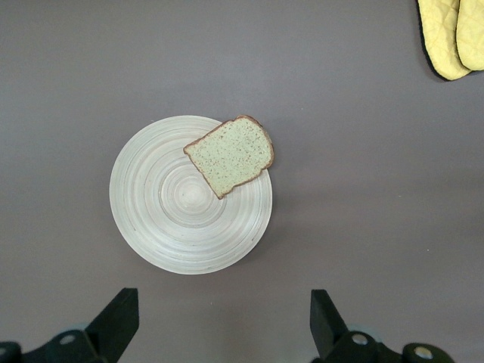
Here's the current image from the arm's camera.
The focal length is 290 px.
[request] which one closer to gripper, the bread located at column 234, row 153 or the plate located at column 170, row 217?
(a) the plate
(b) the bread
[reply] b
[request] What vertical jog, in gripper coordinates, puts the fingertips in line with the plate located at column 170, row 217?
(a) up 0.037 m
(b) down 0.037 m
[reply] b
